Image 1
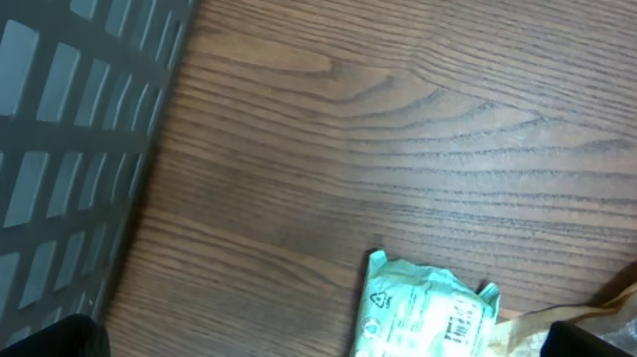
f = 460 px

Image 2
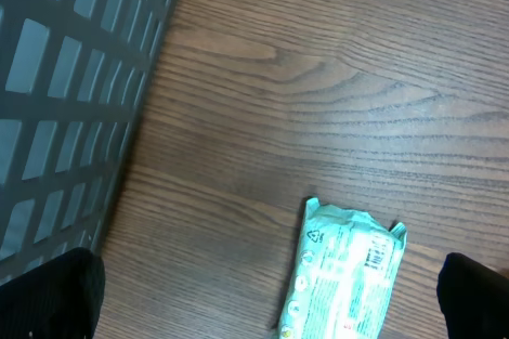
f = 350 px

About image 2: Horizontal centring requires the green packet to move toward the left.
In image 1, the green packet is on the right.
